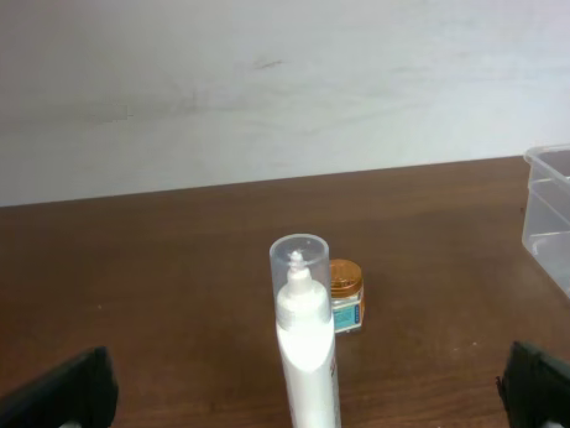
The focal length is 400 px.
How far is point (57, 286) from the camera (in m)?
0.432
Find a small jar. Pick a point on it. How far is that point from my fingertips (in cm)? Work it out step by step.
Where the fingertips would meet: at (308, 365), depth ≈ 9.5 cm
Small jar: at (345, 271), depth ≈ 31.7 cm
Ahead = object depth - fingertip depth = 31.7 - 9.5 = 22.2 cm
Right of the fingertips ≈ 2.7 cm
Down from the fingertips ≈ 0.4 cm
Total distance = sqrt(ahead^2 + right^2 + down^2) = sqrt(22.2^2 + 2.7^2 + 0.4^2) = 22.4 cm
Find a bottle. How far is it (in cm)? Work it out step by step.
Location: (299, 251)
Edges: (278, 342), (334, 338)
Size in pixels = sqrt((334 - 278)^2 + (342 - 338)^2) = 56 px
Actual size ≈ 2.8 cm
Distance = focal length * actual size / size in pixels = 400 * 2.8 / 56 = 20.0 cm
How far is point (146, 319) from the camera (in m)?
0.373
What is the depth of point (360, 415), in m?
0.270
